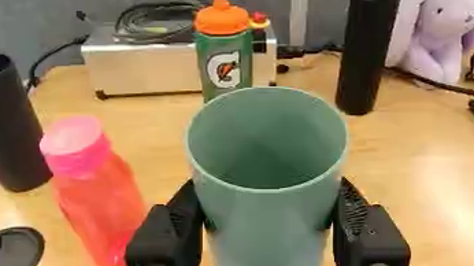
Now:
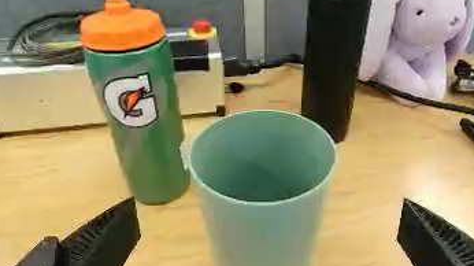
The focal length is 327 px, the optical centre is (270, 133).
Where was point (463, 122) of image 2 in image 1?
[471, 103]
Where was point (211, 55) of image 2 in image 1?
[268, 41]
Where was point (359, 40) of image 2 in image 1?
[387, 34]
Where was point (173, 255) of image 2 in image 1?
hidden
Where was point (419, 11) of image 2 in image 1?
[439, 10]
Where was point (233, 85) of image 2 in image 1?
[280, 66]
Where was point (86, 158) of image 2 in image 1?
[173, 116]
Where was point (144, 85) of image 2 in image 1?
[235, 59]
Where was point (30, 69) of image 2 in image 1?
[137, 47]
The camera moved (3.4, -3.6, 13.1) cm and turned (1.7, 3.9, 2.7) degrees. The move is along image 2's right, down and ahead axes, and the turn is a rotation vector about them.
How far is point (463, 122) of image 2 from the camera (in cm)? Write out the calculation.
Match in image 1: (471, 103)
Lens distortion: small
Without the rotation = (471, 103) rotated by (-1.7, -3.9, -2.7) degrees = (440, 105)
Shift in x = 440 - 463 = -23 px
Pixels from centre = 440 - 270 = 170 px
Depth = (focal length × move right - pixels from centre × move ahead) / shift = (327 × 3.4 - 170 × 13.1) / (-23) = (1111.8 - 2227) / (-23) = -1115.2 / (-23) = 48.5 cm
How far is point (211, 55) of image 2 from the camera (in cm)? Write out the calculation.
Match in image 1: (268, 41)
Lens distortion: small
Without the rotation = (268, 41) rotated by (-1.7, -3.9, -2.7) degrees = (242, 52)
Shift in x = 242 - 211 = 31 px
Pixels from centre = 242 - 270 = -28 px
Depth = (focal length × move right - pixels from centre × move ahead) / shift = (327 × 3.4 - (-28) × 13.1) / 31 = (1111.8 - (-366.8)) / 31 = 1478.6 / 31 = 47.7 cm
